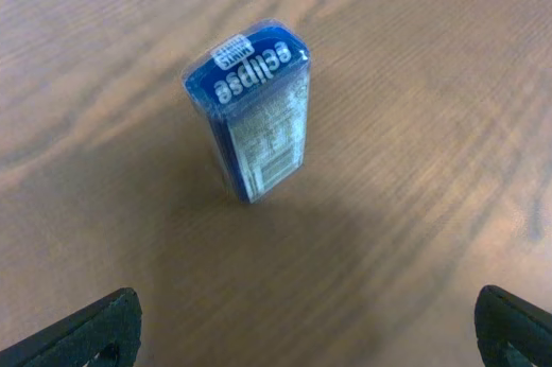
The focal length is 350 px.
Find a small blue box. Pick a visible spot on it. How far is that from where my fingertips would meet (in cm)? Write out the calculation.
Where the fingertips would meet: pixel (302, 315), depth ~ 9.5 cm
Small blue box: pixel (246, 83), depth ~ 10.4 cm
Ahead = object depth - fingertip depth = 10.4 - 9.5 = 0.9 cm
Right of the fingertips ~ -1.7 cm
Down from the fingertips ~ -6.7 cm
Total distance = sqrt(ahead**2 + right**2 + down**2) = sqrt(0.9**2 + (-1.7)**2 + (-6.7)**2) = 7.0 cm
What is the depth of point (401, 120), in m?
0.193
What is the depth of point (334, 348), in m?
0.146
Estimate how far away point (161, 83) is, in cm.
19.8
